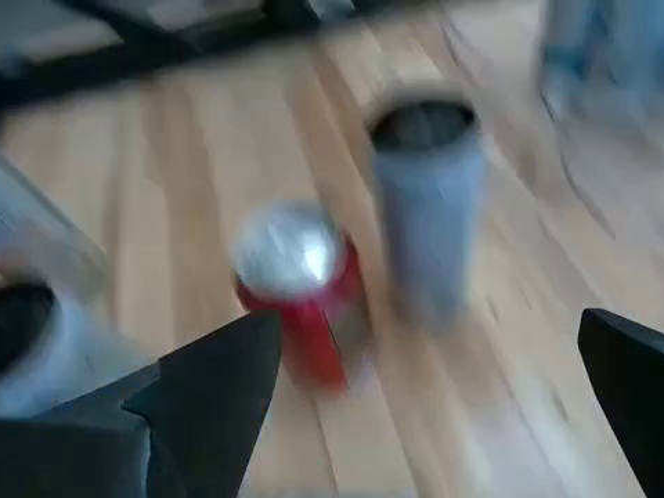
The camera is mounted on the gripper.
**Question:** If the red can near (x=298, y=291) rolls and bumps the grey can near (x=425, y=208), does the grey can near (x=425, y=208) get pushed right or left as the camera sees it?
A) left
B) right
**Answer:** B

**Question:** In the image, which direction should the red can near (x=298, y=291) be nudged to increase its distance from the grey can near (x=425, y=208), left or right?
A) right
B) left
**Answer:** B

